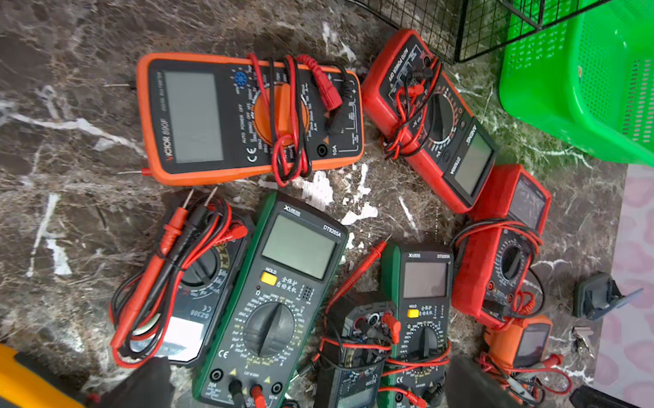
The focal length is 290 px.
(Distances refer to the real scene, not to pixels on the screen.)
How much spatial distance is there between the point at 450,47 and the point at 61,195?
40.2cm

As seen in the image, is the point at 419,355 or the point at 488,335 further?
the point at 488,335

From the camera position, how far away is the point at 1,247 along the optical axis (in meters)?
0.176

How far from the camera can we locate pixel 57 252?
0.190 m

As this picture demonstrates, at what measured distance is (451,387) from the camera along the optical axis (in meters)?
0.098

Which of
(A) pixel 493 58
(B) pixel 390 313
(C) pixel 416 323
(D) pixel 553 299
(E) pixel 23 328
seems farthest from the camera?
(D) pixel 553 299

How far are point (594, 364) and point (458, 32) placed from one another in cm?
62.1

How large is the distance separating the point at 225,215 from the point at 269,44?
0.497ft

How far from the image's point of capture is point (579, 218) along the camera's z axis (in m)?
0.517

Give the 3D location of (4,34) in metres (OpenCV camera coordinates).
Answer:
(-0.205, -0.101, 0.173)

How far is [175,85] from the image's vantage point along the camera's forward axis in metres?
0.183

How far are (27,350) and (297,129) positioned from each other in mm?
235

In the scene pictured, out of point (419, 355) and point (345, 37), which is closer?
point (345, 37)

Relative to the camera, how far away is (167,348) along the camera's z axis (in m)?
0.201

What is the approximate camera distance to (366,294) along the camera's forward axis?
27.8 centimetres

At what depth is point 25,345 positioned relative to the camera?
184mm

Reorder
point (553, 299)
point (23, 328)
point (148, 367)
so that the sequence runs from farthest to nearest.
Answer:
1. point (553, 299)
2. point (23, 328)
3. point (148, 367)

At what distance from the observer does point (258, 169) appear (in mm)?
211

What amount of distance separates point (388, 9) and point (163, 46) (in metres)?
0.224

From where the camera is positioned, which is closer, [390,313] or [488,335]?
[390,313]

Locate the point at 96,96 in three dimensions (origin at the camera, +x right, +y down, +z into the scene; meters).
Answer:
(-0.164, -0.072, 0.197)

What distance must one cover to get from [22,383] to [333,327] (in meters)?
0.210

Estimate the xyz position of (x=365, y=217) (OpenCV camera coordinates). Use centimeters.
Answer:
(4.0, 1.4, 31.2)
